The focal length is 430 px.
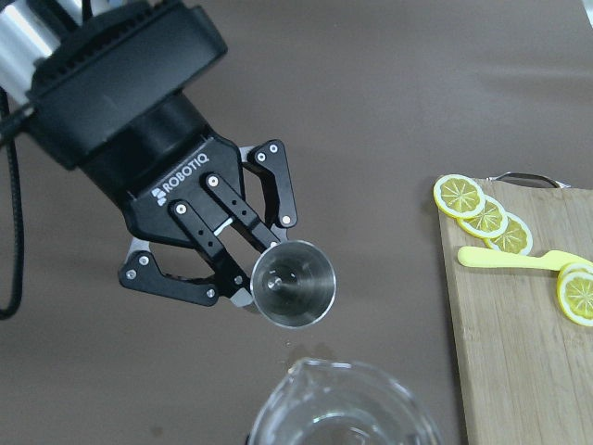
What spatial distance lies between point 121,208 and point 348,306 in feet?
0.85

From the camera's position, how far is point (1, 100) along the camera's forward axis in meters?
0.23

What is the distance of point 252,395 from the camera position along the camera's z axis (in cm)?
38.5

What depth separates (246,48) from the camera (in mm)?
568

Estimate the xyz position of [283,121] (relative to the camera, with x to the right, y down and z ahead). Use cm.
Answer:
(-1.8, -12.1, 52.4)

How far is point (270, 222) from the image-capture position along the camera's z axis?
290 millimetres

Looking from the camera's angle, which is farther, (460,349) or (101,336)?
(460,349)

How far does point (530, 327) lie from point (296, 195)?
0.28m

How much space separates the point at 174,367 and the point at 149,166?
0.22m

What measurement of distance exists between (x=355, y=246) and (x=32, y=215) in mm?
331

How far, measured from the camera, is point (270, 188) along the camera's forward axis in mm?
290

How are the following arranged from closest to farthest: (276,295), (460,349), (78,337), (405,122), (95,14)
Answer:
(95,14) → (276,295) → (78,337) → (460,349) → (405,122)

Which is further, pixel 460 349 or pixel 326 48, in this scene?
pixel 326 48

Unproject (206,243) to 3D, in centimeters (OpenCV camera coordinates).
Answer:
(-5.5, 1.4, 25.9)

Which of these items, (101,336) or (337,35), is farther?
(337,35)

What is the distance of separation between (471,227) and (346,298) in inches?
6.25

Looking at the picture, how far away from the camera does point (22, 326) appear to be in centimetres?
38.2

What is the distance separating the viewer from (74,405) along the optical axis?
36.1 cm

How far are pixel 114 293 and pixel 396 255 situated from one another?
0.29 metres

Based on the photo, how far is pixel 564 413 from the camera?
0.40 m

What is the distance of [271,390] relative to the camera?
0.39 meters

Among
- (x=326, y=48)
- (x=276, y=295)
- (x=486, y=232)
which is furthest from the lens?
(x=326, y=48)

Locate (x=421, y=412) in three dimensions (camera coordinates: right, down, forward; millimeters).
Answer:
(115, 178, 398)
